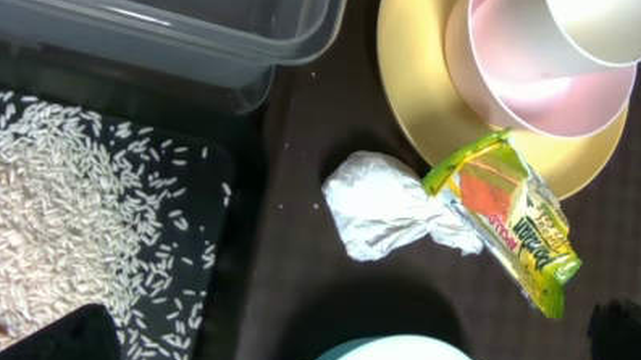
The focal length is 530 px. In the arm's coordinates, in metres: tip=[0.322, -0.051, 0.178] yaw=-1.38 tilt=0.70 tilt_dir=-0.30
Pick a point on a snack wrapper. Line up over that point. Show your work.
Snack wrapper: at (485, 181)
Where the gripper would land: (213, 261)
Error right in the image ≈ 0.132 m
Error up in the image ≈ 0.043 m
Image right, in the arm's axes = (cos(yaw), sin(yaw)) = (cos(-1.38), sin(-1.38)) = (0.190, -0.982)
Image up, in the arm's axes = (-sin(yaw), cos(yaw)) = (0.982, 0.190)
Move = error right × image right + error up × image up = 0.132 × (0.190, -0.982) + 0.043 × (0.982, 0.190) = (0.067, -0.121) m
Goal = tip + move = (0.322, -0.051) + (0.067, -0.121) = (0.389, -0.172) m
Distance to move = √(0.067² + (-0.121)²) = 0.138 m
Lined up before moving (within 0.02 m)? 0.138 ≥ 0.02, so no
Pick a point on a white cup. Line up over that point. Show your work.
White cup: at (567, 23)
Where the gripper would land: (213, 261)
Error right in the image ≈ 0.157 m
Error up in the image ≈ 0.119 m
Image right, in the arm's axes = (cos(yaw), sin(yaw)) = (cos(-1.38), sin(-1.38)) = (0.190, -0.982)
Image up, in the arm's axes = (-sin(yaw), cos(yaw)) = (0.982, 0.190)
Move = error right × image right + error up × image up = 0.157 × (0.190, -0.982) + 0.119 × (0.982, 0.190) = (0.147, -0.132) m
Goal = tip + move = (0.322, -0.051) + (0.147, -0.132) = (0.469, -0.183) m
Distance to move = √(0.147² + (-0.132)²) = 0.198 m
Lined up before moving (within 0.02 m)? 0.198 ≥ 0.02, so no
